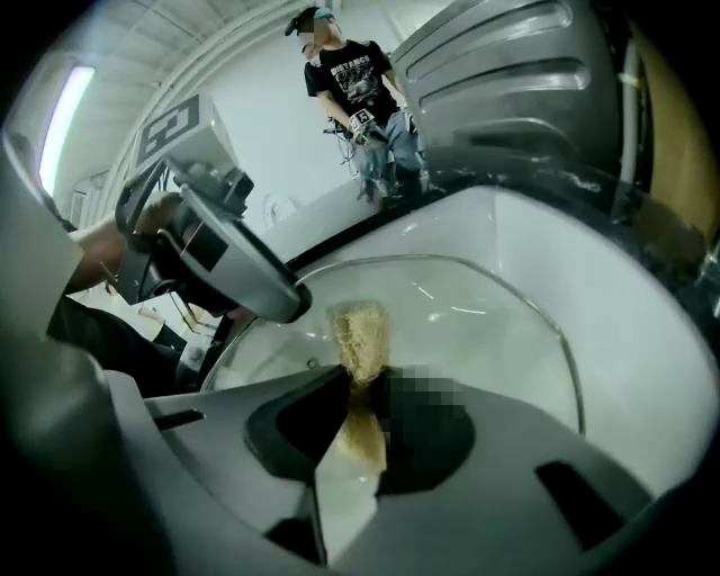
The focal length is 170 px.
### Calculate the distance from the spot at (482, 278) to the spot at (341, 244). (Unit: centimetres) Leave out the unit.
15.4

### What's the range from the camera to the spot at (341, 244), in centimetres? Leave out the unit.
15.8

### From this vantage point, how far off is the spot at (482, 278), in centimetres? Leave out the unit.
16.4

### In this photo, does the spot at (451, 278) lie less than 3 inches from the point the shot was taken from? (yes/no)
no

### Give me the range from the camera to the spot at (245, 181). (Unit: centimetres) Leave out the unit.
12.0

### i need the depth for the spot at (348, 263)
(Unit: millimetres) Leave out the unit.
168

